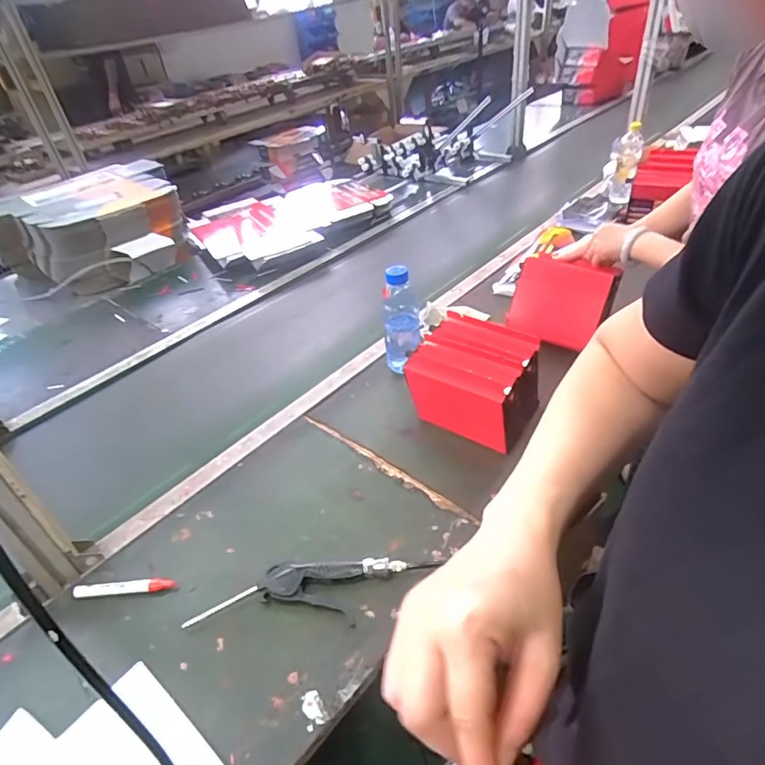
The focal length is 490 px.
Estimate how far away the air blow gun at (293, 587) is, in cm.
62.6
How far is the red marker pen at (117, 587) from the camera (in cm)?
65.8
